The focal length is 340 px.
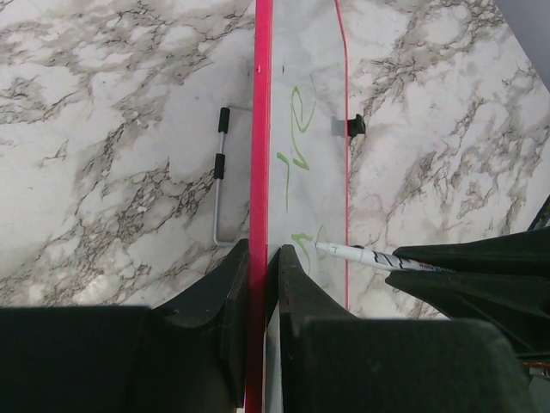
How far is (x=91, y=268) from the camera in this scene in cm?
30.5

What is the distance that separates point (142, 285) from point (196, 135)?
15.9 cm

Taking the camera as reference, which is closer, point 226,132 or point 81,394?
point 81,394

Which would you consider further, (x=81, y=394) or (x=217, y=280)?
(x=217, y=280)

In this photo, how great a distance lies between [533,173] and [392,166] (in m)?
0.29

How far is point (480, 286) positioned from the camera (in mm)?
169

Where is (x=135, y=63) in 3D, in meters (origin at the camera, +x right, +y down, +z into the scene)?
(-0.143, -0.148, 0.336)

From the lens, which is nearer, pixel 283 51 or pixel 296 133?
pixel 283 51

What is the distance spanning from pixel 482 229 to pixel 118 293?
19.41 inches

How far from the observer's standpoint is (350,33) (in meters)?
0.44

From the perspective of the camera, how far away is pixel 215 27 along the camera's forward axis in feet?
1.22

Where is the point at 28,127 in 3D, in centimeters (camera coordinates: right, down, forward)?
(-22.2, -7.4, 29.7)

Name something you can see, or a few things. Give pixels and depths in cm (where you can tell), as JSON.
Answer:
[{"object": "whiteboard", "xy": [310, 173], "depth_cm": 21.3}, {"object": "wire stand", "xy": [219, 173]}, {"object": "marker", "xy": [357, 254], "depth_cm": 21.1}]

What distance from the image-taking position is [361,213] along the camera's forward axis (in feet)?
1.38

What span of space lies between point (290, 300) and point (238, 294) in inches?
0.63

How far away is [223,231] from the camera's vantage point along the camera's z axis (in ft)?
1.16

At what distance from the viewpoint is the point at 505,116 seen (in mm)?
540

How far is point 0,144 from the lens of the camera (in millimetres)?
289
